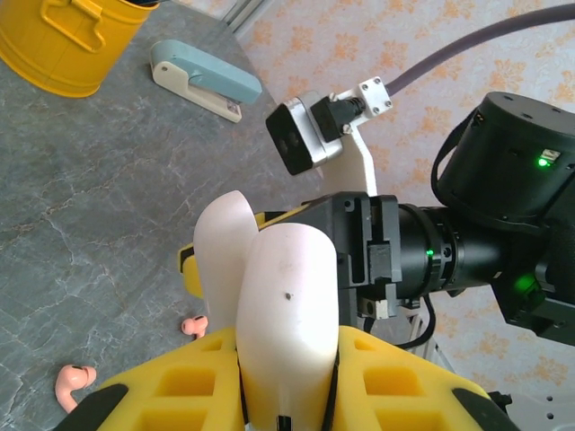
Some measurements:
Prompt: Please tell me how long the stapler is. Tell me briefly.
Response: The estimated length of the stapler is 14.7 cm.

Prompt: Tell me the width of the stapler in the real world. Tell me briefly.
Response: For the stapler, the width is 6.3 cm.

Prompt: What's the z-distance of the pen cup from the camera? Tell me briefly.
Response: From where the picture was taken, the pen cup is about 27.9 cm away.

